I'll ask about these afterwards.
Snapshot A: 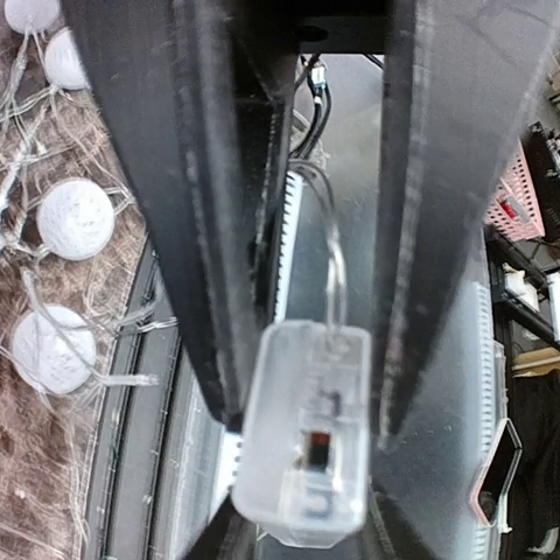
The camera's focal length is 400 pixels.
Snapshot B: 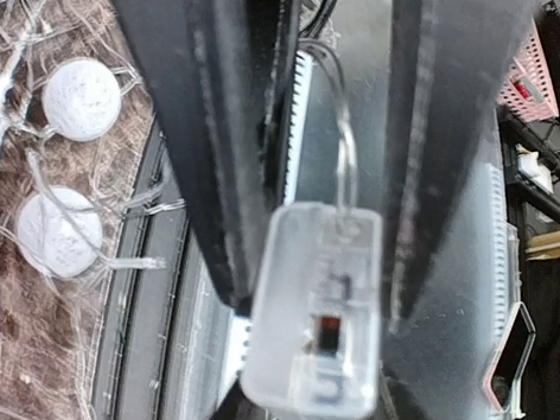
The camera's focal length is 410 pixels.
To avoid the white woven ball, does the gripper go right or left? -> Right.
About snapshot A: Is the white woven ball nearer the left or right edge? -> Left.
